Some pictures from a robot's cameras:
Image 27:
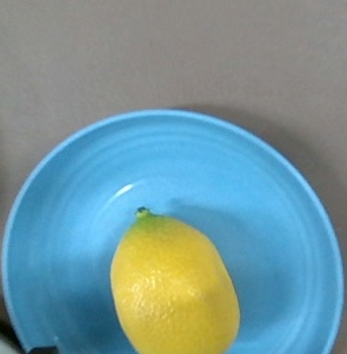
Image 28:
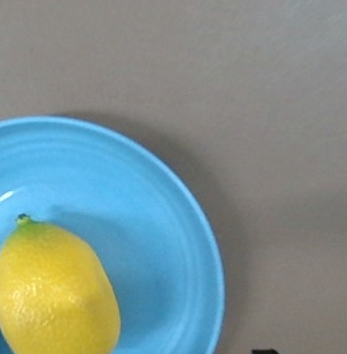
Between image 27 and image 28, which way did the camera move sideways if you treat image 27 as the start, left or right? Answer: Right
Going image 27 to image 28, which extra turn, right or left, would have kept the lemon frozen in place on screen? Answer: Left
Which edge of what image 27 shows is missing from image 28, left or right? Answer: Left
